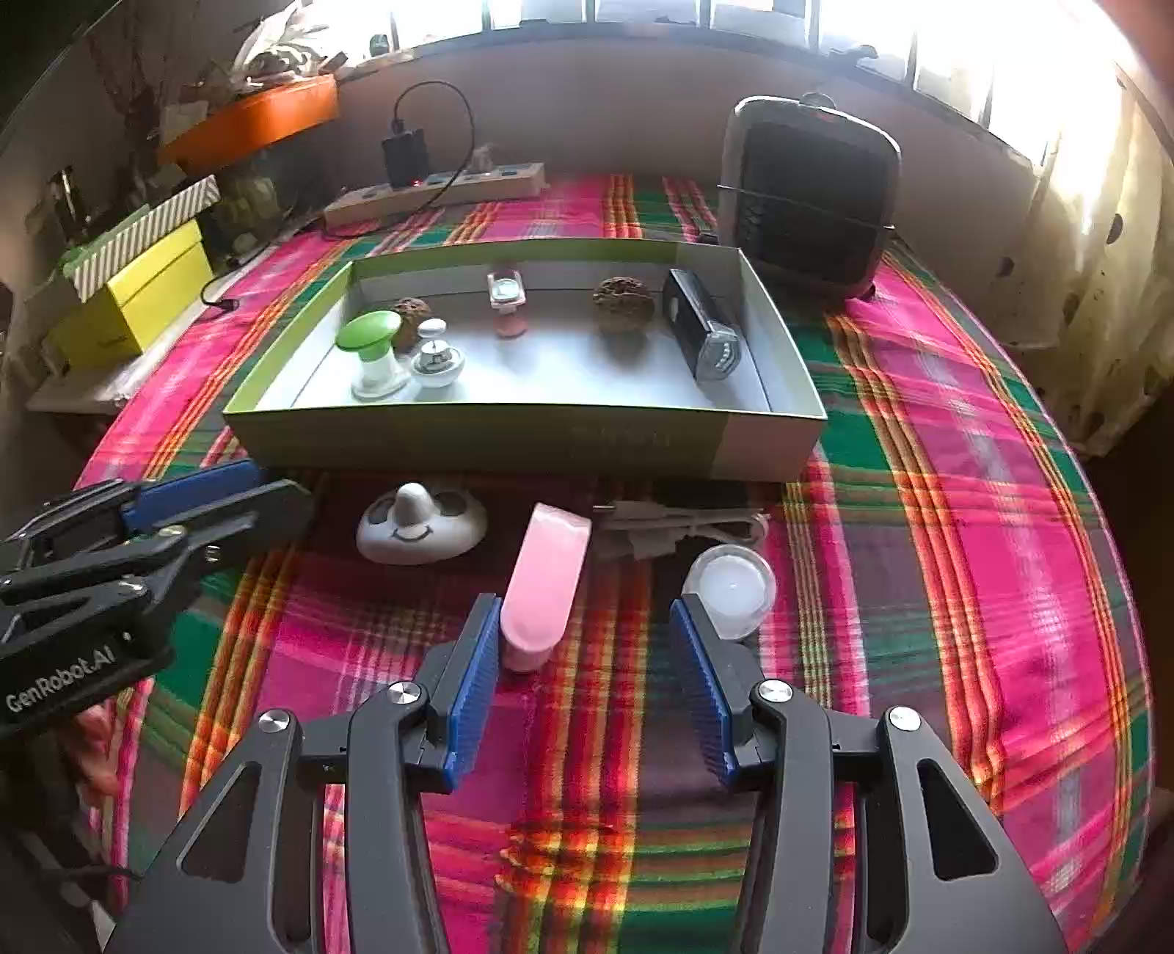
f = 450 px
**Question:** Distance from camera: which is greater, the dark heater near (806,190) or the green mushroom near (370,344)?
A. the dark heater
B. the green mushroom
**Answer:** A

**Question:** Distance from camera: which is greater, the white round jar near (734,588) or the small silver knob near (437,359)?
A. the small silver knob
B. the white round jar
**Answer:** A

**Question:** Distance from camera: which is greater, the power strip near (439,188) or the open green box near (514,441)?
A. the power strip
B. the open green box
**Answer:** A

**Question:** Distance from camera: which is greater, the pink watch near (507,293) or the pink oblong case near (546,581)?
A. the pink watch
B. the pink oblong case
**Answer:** A

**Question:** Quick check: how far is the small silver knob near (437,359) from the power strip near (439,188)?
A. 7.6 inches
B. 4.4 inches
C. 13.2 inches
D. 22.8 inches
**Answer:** C

